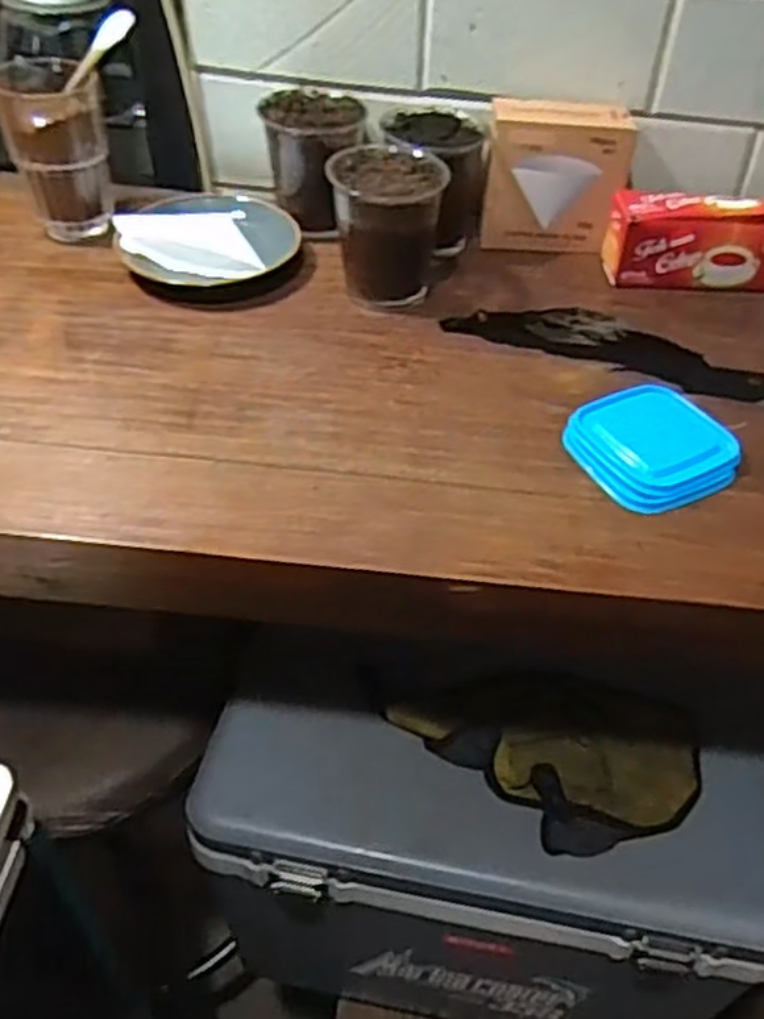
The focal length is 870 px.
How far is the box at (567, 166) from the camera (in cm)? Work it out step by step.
Opposite edges: (486, 174), (630, 174)
Real size ≈ 12.5 cm
Size in pixels = 630 − 486 = 144 px
Distance = focal length × real size ÷ size in pixels = 870 × 12.5 ÷ 144 = 75.5 cm
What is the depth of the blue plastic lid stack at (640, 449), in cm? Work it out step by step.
Opposite edges: (563, 446), (742, 446)
Real size ≈ 12.4 cm
Size in pixels = 742 − 563 = 179 px
Distance = focal length × real size ÷ size in pixels = 870 × 12.4 ÷ 179 = 60.3 cm
